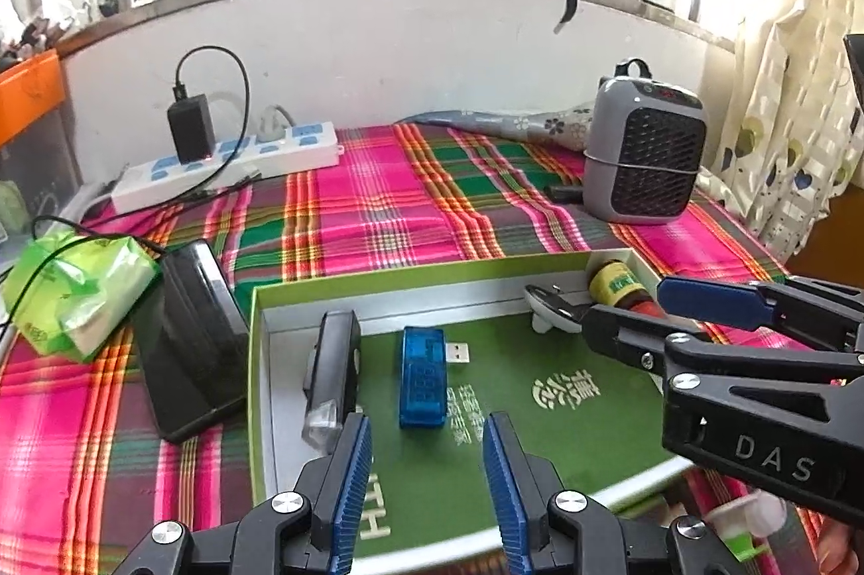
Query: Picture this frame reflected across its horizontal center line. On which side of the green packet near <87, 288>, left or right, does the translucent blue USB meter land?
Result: Right
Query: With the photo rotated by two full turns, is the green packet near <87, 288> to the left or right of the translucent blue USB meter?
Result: Left
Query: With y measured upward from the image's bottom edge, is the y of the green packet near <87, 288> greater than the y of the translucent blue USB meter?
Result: Yes
